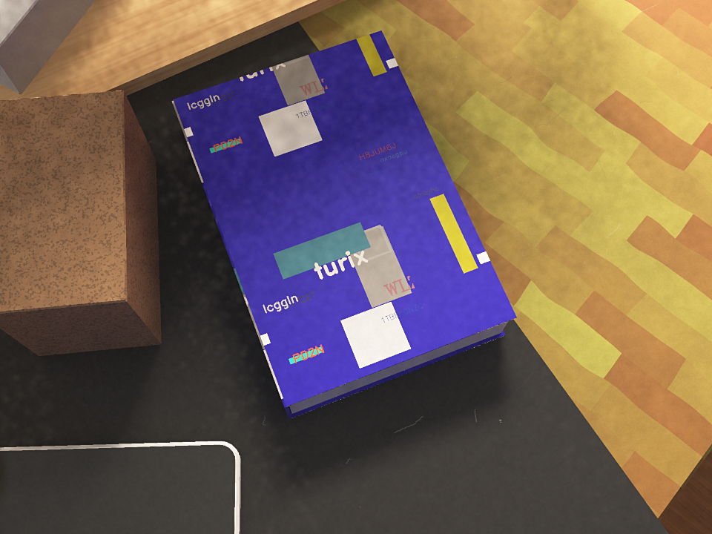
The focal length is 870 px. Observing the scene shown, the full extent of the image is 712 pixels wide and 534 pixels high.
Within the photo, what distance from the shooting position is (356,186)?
18.14 inches

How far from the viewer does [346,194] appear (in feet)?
1.506

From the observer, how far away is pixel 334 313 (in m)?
0.438

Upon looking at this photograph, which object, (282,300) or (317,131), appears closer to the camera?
(282,300)

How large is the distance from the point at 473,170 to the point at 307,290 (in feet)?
0.428

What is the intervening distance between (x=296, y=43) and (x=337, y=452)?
246 millimetres

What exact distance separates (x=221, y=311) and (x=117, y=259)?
87mm

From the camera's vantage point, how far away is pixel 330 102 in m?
0.477

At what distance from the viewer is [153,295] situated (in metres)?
0.456

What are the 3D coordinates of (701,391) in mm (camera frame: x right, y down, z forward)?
(183, 66, 463)

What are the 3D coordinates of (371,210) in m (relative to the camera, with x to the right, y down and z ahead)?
(0.008, -0.030, 0.456)

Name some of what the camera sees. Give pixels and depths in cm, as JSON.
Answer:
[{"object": "box", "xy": [78, 225], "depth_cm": 40.5}]

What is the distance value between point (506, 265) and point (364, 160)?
9.9 centimetres

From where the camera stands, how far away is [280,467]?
0.447m

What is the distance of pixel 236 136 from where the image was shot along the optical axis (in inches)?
18.50

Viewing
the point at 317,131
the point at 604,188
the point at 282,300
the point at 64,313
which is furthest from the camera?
the point at 604,188

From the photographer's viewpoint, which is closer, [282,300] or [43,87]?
[282,300]

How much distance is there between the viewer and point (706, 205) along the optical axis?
499 mm
